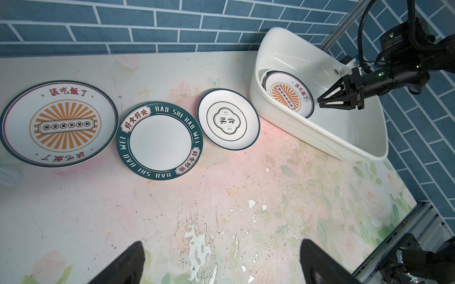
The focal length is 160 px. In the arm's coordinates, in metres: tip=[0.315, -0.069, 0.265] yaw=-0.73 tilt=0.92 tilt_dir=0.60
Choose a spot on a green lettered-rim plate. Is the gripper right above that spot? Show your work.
Green lettered-rim plate: pixel (160, 141)
Going straight down, the gripper lands at: (184, 230)
Gap right in the picture ≈ -0.070 m
Gap up in the picture ≈ 0.173 m
Picture right, in the arm's axes = (cos(yaw), sin(yaw)) = (cos(-0.73), sin(-0.73)) = (0.745, -0.667)
Picture up, in the arm's axes = (-sin(yaw), cos(yaw)) = (0.667, 0.745)
Move = gap right * picture right + gap up * picture up = -0.070 * (0.745, -0.667) + 0.173 * (0.667, 0.745) = (0.063, 0.176) m
Goal = tip + move = (0.315, -0.069) + (0.063, 0.176) = (0.378, 0.107) m
Distance to move = sqrt(0.063^2 + 0.176^2) = 0.187 m
Lined up (within 0.02 m)? 0.187 >= 0.02, so no
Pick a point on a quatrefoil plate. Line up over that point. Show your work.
Quatrefoil plate: pixel (228, 118)
Going straight down, the gripper lands at: (184, 230)
Gap right in the picture ≈ 0.094 m
Gap up in the picture ≈ 0.262 m
Picture right, in the arm's axes = (cos(yaw), sin(yaw)) = (cos(-0.73), sin(-0.73)) = (0.745, -0.667)
Picture up, in the arm's axes = (-sin(yaw), cos(yaw)) = (0.667, 0.745)
Move = gap right * picture right + gap up * picture up = 0.094 * (0.745, -0.667) + 0.262 * (0.667, 0.745) = (0.245, 0.132) m
Goal = tip + move = (0.315, -0.069) + (0.245, 0.132) = (0.560, 0.063) m
Distance to move = sqrt(0.245^2 + 0.132^2) = 0.278 m
Already lined up (within 0.02 m)? 0.278 >= 0.02, so no
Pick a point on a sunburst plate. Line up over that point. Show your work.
Sunburst plate: pixel (58, 123)
Going straight down, the gripper lands at: (184, 230)
Gap right in the picture ≈ -0.260 m
Gap up in the picture ≈ 0.182 m
Picture right, in the arm's axes = (cos(yaw), sin(yaw)) = (cos(-0.73), sin(-0.73)) = (0.745, -0.667)
Picture up, in the arm's axes = (-sin(yaw), cos(yaw)) = (0.667, 0.745)
Move = gap right * picture right + gap up * picture up = -0.260 * (0.745, -0.667) + 0.182 * (0.667, 0.745) = (-0.072, 0.309) m
Goal = tip + move = (0.315, -0.069) + (-0.072, 0.309) = (0.243, 0.240) m
Distance to move = sqrt((-0.072)^2 + 0.309^2) = 0.317 m
Already lined up (within 0.02 m)? 0.317 >= 0.02, so no
